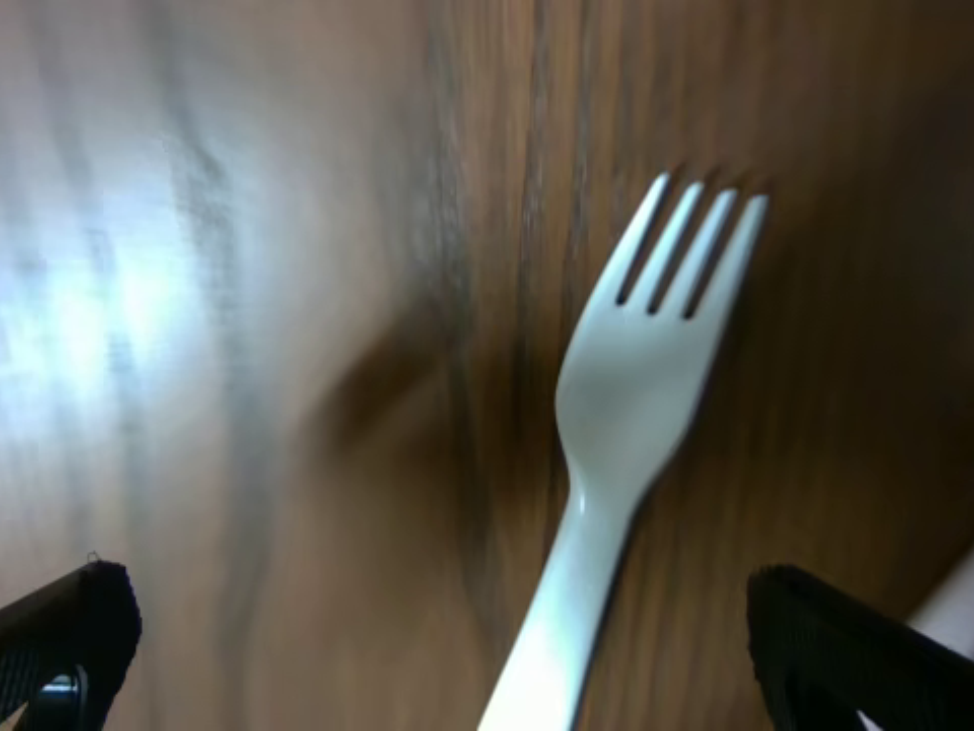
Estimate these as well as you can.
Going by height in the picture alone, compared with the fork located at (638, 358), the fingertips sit lower.
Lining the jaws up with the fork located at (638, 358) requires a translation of 4.0 centimeters to the right and 1.8 centimeters up.
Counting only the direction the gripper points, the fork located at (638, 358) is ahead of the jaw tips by 4.3 centimeters.
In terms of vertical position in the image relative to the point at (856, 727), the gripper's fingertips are further up.
